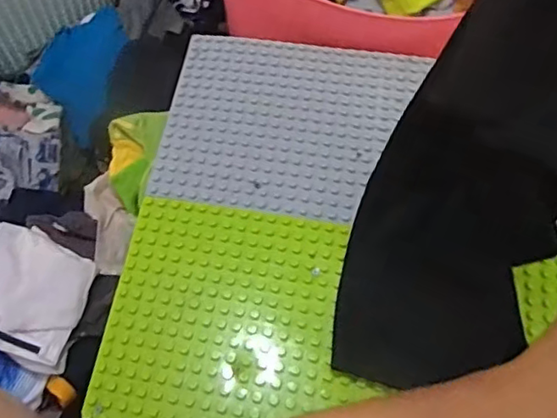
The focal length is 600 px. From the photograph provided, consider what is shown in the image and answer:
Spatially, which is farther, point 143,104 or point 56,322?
point 143,104

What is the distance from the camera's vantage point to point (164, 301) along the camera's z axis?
62.8cm

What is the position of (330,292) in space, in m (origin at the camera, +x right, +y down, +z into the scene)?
(0.052, 0.087, 0.634)

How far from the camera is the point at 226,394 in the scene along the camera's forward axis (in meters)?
0.59

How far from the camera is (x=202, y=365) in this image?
59.9 centimetres

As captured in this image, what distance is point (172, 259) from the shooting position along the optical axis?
64.8 centimetres

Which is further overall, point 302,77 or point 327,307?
point 302,77

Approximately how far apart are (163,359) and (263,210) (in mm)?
197

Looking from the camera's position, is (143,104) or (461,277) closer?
(461,277)

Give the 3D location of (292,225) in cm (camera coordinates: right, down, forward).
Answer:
(1.4, 1.8, 67.2)

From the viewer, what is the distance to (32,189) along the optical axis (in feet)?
3.03

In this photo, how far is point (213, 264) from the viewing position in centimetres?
64.8

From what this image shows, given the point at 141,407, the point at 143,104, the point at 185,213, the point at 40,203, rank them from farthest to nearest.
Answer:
the point at 143,104 > the point at 40,203 > the point at 185,213 > the point at 141,407

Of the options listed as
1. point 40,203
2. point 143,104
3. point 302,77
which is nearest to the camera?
point 302,77

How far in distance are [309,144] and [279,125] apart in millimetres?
45

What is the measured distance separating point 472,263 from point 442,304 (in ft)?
0.17

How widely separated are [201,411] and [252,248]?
0.581 ft

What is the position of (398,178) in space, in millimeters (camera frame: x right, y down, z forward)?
(118, -31, 612)

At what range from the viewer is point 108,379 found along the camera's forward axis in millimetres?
593

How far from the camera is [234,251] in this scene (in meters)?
0.66

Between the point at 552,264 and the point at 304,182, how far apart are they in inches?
10.76

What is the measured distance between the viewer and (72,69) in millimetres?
979

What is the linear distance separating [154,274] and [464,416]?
356 mm
